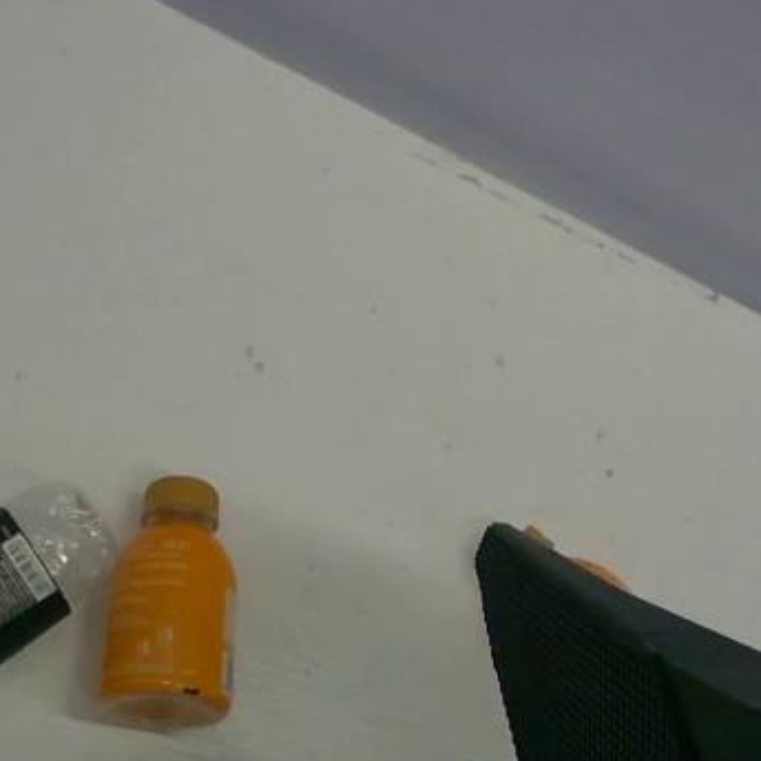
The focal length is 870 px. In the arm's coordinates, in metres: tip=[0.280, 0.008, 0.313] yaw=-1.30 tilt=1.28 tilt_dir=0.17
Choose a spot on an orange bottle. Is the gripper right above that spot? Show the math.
Orange bottle: pixel (167, 671)
Where the gripper would land: (18, 739)
Error right in the image ≈ 0.055 m
Error up in the image ≈ 0.025 m
Image right, in the arm's axes = (cos(yaw), sin(yaw)) = (cos(-1.30), sin(-1.30)) = (0.267, -0.964)
Image up, in the arm's axes = (-sin(yaw), cos(yaw)) = (0.964, 0.267)
Move = error right * image right + error up * image up = 0.055 * (0.267, -0.964) + 0.025 * (0.964, 0.267) = (0.039, -0.046) m
New position = tip + move = (0.280, 0.008) + (0.039, -0.046) = (0.319, -0.038) m
Length of the move = sqrt(0.039^2 + (-0.046)^2) = 0.060 m
Lined up (within 0.02 m)? 0.060 >= 0.02, so no
